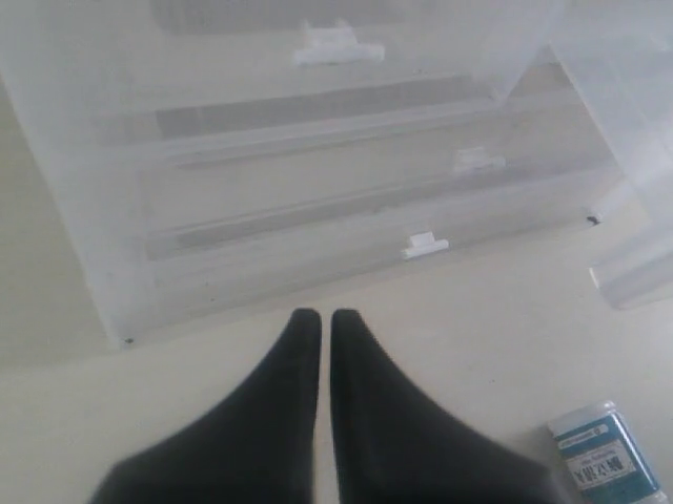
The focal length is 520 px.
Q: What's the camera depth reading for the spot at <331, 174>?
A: The photo places the spot at <331, 174> at a depth of 219 millimetres.
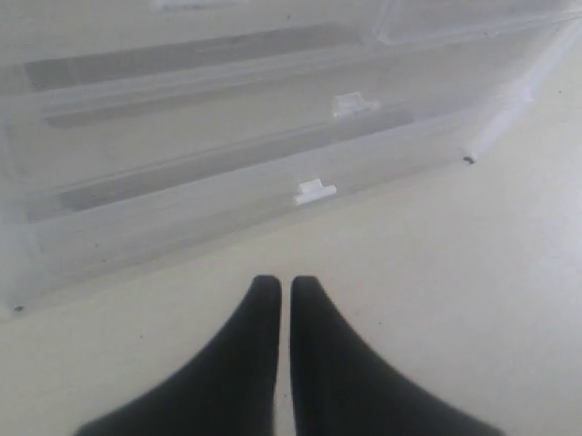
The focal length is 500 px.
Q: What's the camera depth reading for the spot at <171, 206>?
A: The photo places the spot at <171, 206> at a depth of 254 millimetres.
